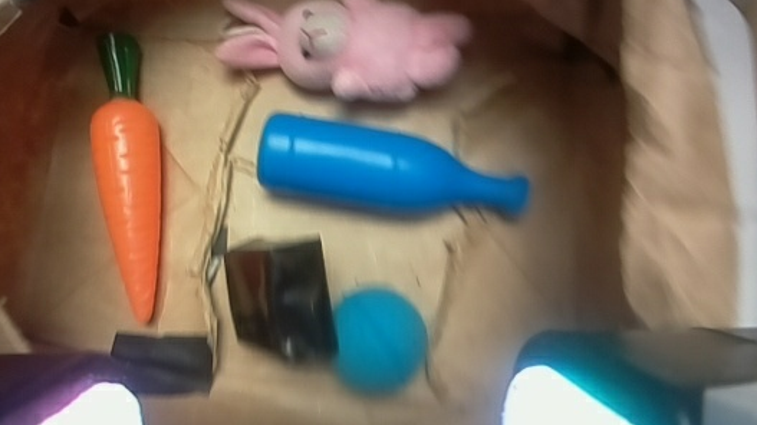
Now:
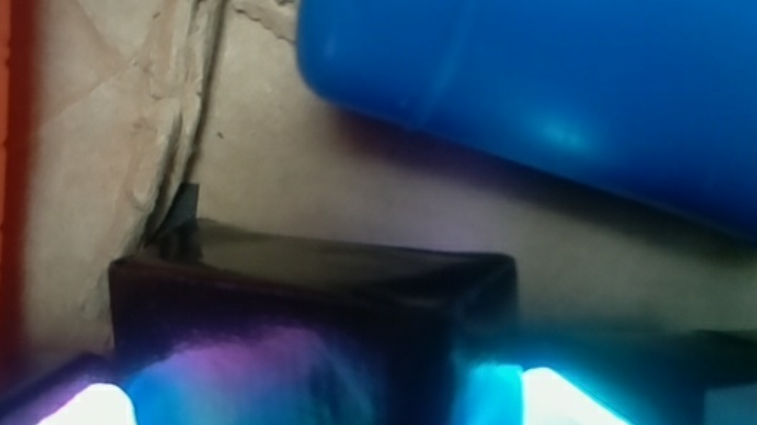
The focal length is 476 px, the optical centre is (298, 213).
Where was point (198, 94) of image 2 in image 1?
[225, 195]
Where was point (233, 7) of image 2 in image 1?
[235, 168]
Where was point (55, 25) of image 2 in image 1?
[177, 178]
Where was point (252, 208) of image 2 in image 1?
[246, 231]
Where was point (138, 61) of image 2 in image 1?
[205, 187]
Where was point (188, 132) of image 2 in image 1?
[223, 208]
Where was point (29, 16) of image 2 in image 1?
[168, 176]
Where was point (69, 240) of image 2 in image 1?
[183, 249]
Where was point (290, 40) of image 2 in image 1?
[254, 176]
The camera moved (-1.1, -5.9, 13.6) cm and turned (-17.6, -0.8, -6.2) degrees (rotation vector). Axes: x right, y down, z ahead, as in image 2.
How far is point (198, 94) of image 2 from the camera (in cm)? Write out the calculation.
Match in image 1: (225, 195)
Lens distortion: small
Corrected for the turn = (225, 195) rotated by (17.6, 0.8, 6.2) degrees = (238, 34)
Shift in y = 34 − 94 = -60 px
Pixels from centre = 34 − 213 = -179 px
Depth = (focal length × move down − pixels from centre × move ahead) ÷ shift = (476 × (-5.9) − (-179) × 13.6) ÷ (-60) = (-2808.4 − (-2434.4)) ÷ (-60) = -374 ÷ (-60) = 6.2 cm
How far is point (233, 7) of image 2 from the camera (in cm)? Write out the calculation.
Match in image 1: (235, 168)
Lens distortion: small
Corrected for the turn = (235, 168) rotated by (17.6, 0.8, 6.2) degrees = (251, 4)
Shift in x = 251 − 233 = 18 px
Pixels from centre = 251 − 298 = -47 px
Depth = (focal length × move right − pixels from centre × move ahead) ÷ shift = (476 × (-1.1) − (-47) × 13.6) ÷ 18 = (-523.6 − (-639.2)) ÷ 18 = 115.6 ÷ 18 = 6.4 cm
